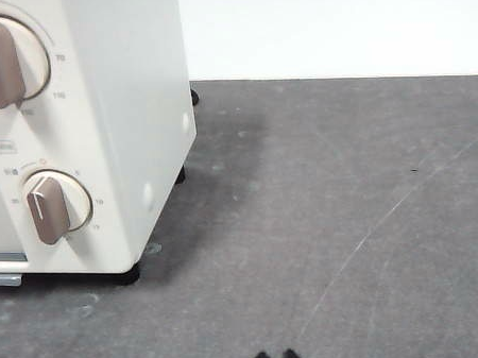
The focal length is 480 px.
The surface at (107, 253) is 4.2 cm above the work surface.
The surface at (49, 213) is 8.1 cm above the work surface.
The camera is 20.8 cm above the work surface.
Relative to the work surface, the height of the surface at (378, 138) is 0.0 cm.
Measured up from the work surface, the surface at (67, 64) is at 14.9 cm.
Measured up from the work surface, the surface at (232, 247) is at 0.0 cm.
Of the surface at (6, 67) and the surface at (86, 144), the surface at (86, 144) is lower.
